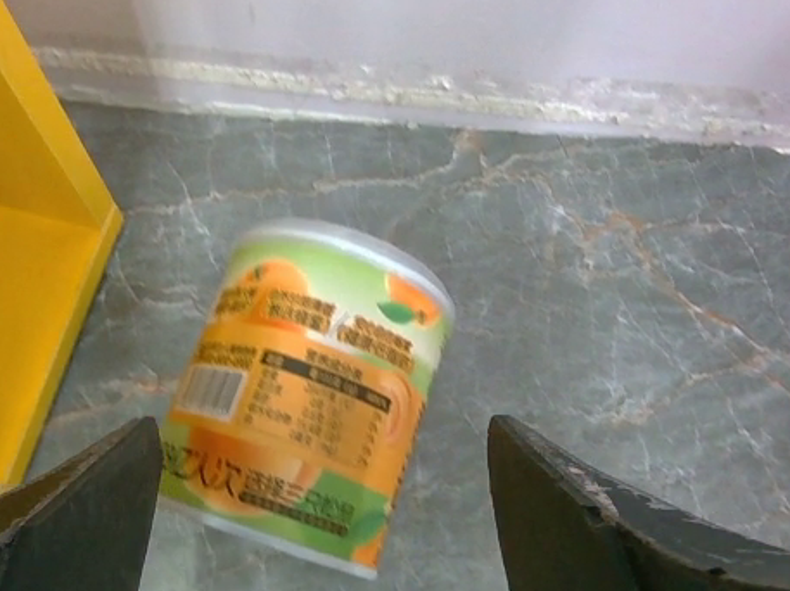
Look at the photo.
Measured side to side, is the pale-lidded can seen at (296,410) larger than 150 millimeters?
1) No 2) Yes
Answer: 1
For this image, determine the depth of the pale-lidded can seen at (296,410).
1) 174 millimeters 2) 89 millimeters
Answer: 1
